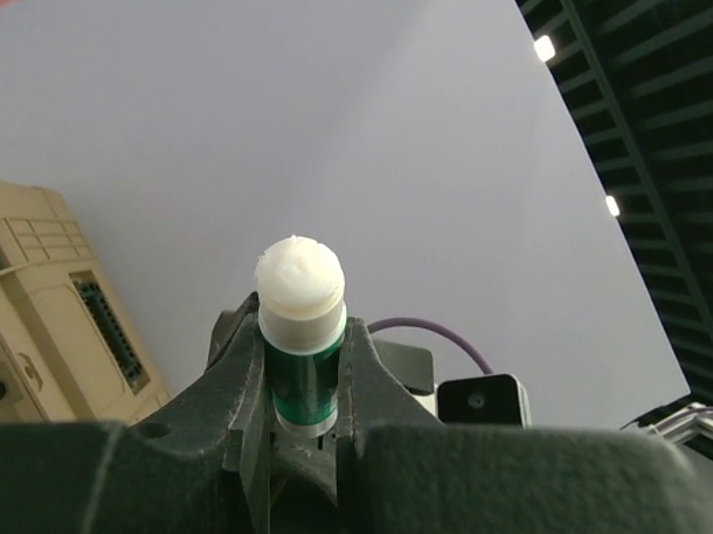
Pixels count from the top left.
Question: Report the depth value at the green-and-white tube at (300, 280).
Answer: Estimated at 0.106 meters.

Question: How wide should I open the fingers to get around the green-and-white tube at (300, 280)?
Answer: I'd put it at 0.017 meters.

